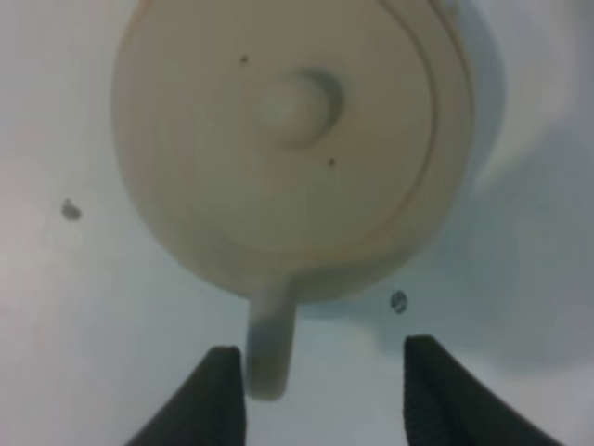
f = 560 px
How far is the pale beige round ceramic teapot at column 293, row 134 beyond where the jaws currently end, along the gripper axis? 7.2cm
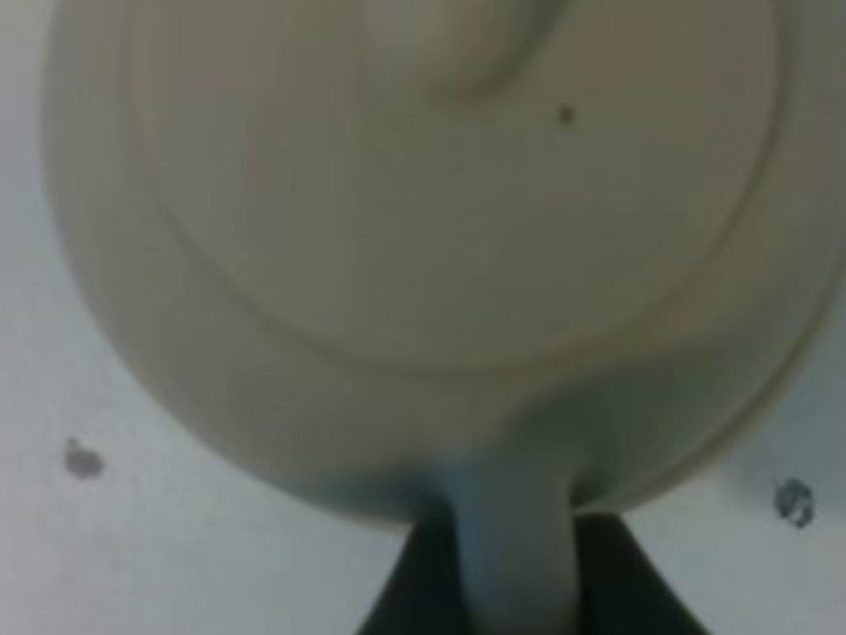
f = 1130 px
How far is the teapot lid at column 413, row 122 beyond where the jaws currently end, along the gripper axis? 4.5cm
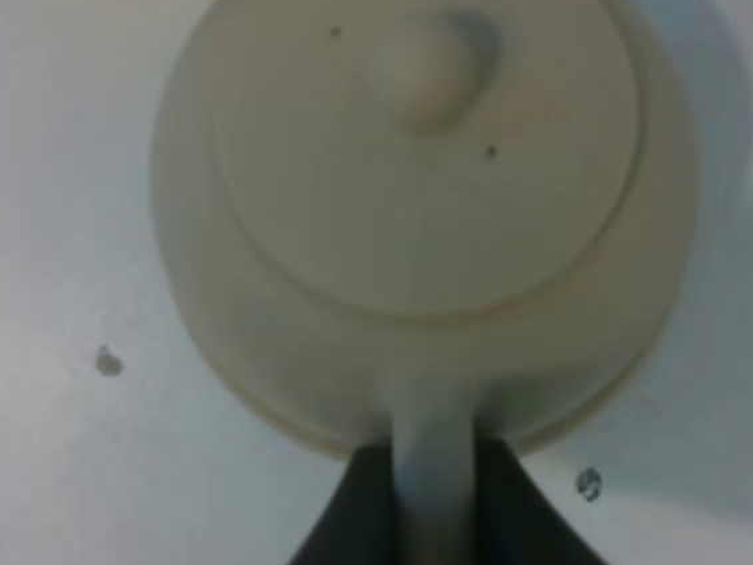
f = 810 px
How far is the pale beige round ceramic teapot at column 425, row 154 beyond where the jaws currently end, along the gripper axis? 4.7cm
